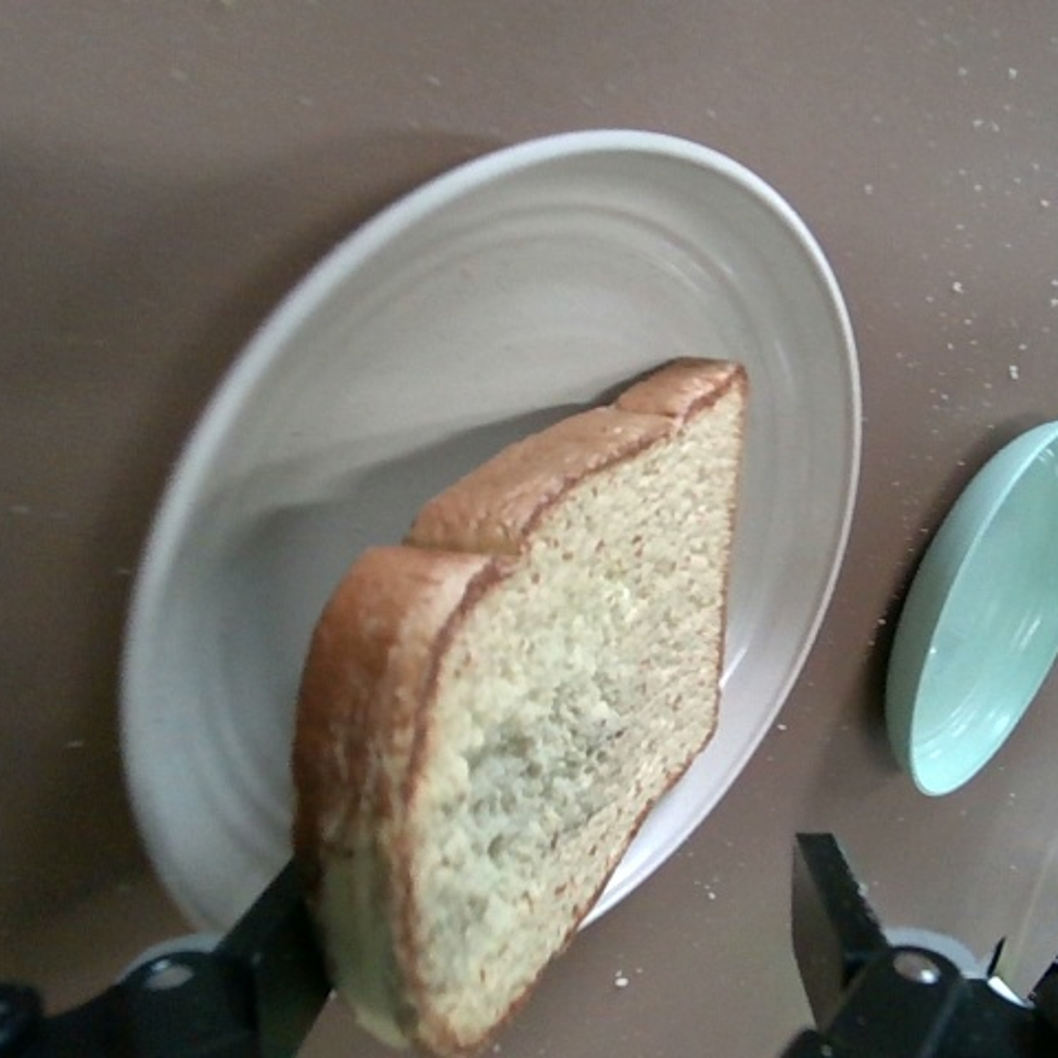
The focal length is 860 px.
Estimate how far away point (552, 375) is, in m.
0.190
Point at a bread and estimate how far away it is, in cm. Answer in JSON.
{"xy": [512, 673], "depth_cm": 13.9}
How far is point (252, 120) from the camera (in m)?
0.136
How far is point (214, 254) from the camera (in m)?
0.139
